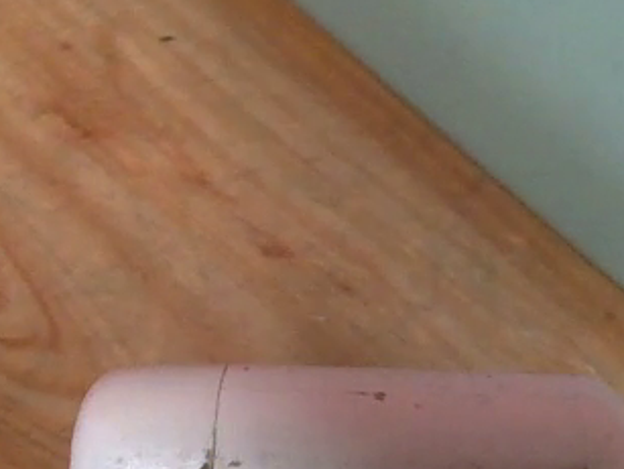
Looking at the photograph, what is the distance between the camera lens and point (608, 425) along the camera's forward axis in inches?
3.18

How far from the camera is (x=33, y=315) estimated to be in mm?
203

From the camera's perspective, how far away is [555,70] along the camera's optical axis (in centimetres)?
21.2

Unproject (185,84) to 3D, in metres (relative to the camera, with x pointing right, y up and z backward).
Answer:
(-0.039, 0.047, -0.254)

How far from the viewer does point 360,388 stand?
0.272ft

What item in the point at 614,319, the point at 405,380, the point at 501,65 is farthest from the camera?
the point at 614,319

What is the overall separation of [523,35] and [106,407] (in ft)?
0.546

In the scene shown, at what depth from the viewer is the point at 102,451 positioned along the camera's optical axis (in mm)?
80

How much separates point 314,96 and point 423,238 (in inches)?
2.39

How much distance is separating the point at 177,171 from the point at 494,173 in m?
0.101

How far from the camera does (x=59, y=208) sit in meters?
0.221

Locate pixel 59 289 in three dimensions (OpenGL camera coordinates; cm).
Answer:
(-6.5, -1.4, -20.9)

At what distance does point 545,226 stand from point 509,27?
3.02 inches

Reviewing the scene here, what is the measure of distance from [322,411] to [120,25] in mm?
207

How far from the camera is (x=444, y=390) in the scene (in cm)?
8.3

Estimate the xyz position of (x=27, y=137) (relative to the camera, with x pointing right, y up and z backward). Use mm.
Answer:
(-80, 27, -229)

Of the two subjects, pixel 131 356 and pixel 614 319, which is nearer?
pixel 131 356

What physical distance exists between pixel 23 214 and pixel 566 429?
17.4 cm

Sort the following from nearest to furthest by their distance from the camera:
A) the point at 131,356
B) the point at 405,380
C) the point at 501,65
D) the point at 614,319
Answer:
1. the point at 405,380
2. the point at 131,356
3. the point at 501,65
4. the point at 614,319

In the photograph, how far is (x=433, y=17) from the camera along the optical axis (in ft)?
0.758

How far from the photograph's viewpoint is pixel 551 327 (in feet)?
0.797

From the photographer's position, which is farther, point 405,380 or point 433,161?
point 433,161

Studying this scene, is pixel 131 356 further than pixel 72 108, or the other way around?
pixel 72 108
